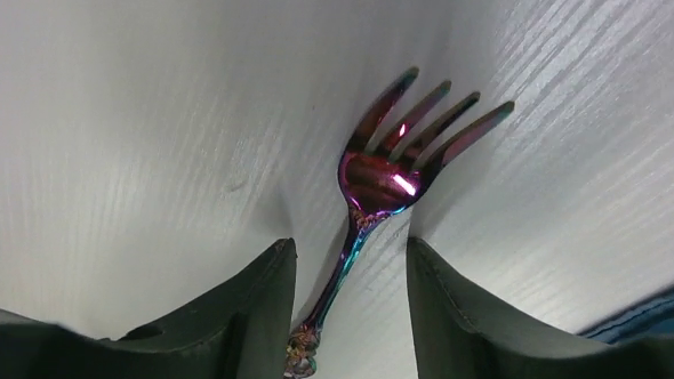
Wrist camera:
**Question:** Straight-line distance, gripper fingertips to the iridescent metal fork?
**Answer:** ~35 mm

